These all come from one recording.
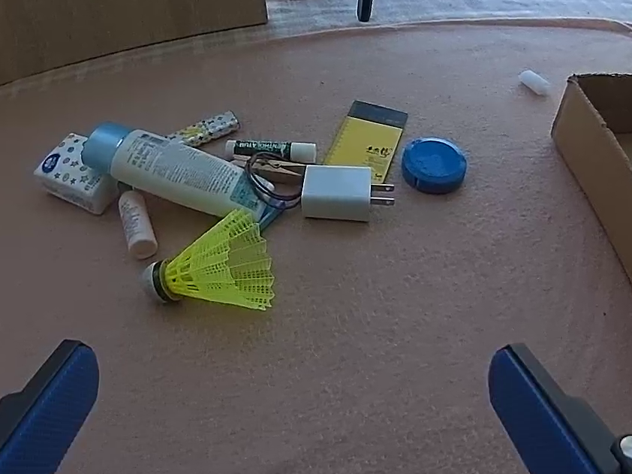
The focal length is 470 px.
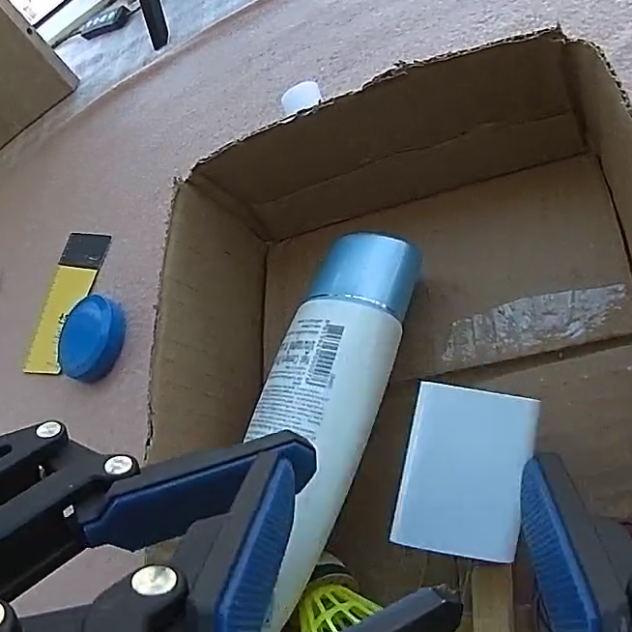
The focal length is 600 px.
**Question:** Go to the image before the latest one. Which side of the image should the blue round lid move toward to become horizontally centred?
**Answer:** Left.

